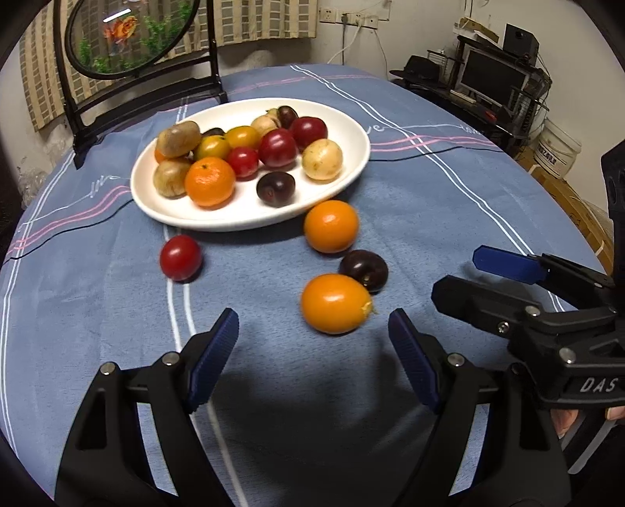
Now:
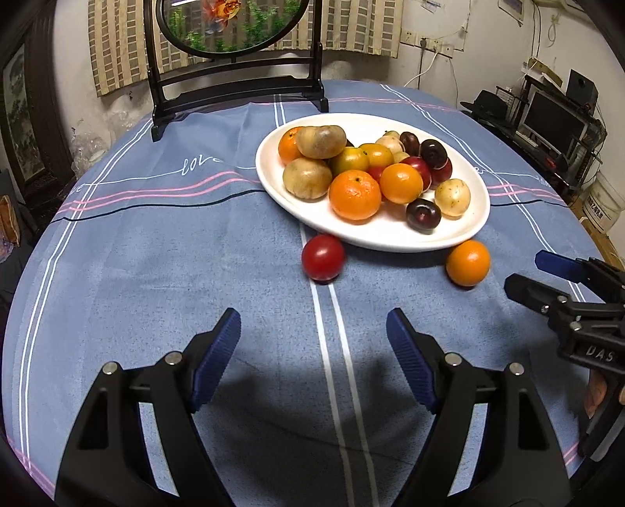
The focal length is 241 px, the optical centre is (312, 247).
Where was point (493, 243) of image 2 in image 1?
[385, 199]
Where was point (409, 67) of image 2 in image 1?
[331, 44]
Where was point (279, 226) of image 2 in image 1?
[150, 226]
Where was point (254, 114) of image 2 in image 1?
[158, 123]
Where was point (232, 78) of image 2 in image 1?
[156, 87]
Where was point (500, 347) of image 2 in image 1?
[386, 319]
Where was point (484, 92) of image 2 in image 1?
[413, 57]
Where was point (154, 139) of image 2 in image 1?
[77, 167]
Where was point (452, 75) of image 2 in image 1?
[378, 46]
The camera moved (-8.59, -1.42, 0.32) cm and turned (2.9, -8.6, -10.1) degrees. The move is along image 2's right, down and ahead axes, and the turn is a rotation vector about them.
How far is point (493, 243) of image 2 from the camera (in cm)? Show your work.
Match in image 1: (385, 199)
Lens distortion: too large to triangulate
Depth by eye ~ 20.1 cm
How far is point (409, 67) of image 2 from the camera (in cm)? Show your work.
Match in image 1: (331, 44)
Lens distortion: too large to triangulate
Depth by eye ~ 89.0 cm
